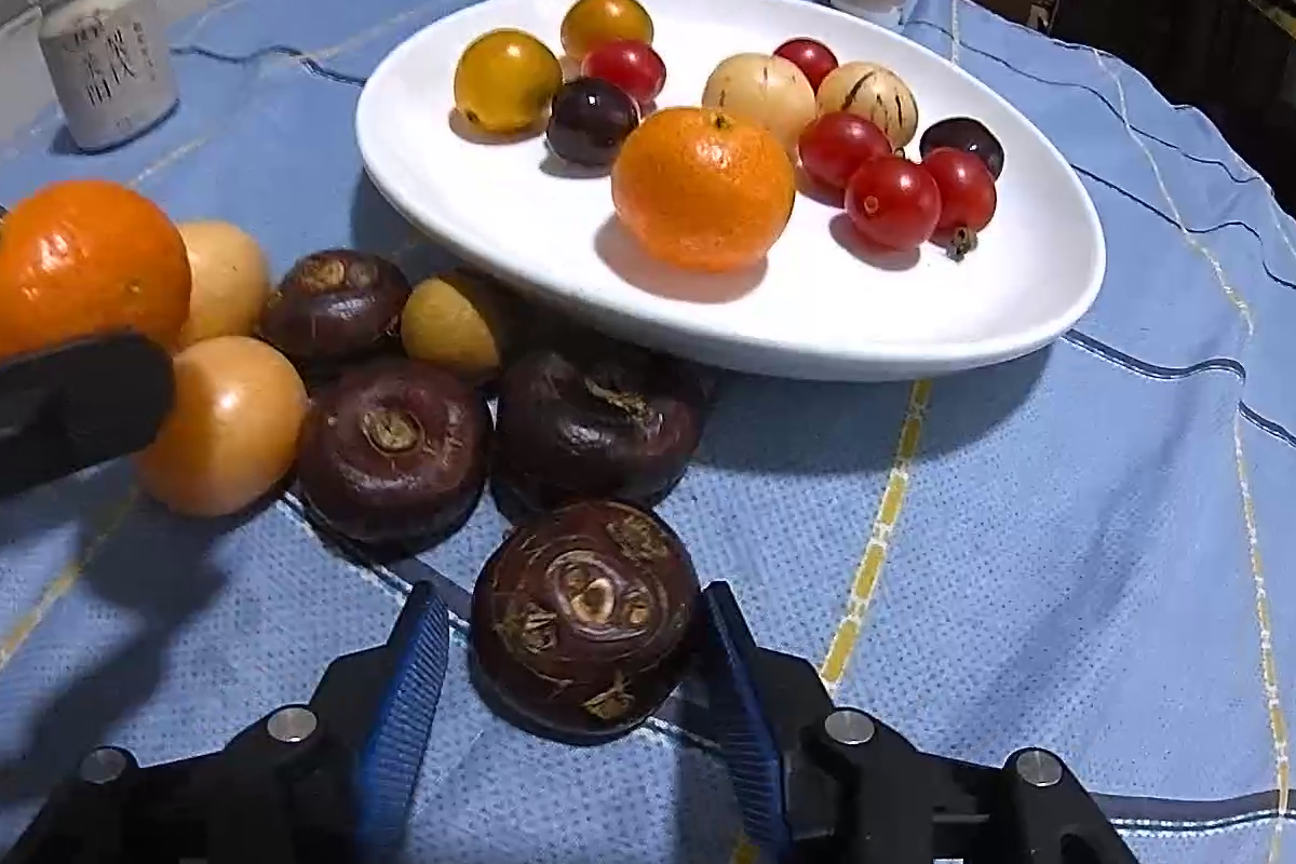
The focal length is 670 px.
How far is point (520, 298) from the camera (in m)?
0.151
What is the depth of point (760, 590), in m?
0.132
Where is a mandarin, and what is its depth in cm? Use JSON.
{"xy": [705, 191], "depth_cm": 14.8}
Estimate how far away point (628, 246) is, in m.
0.182
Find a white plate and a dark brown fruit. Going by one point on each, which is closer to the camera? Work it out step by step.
White plate: pixel (819, 313), depth ≈ 16.9 cm
Dark brown fruit: pixel (584, 605), depth ≈ 10.5 cm
Compare the depths: 10.5 < 16.9
Closer to the camera: dark brown fruit
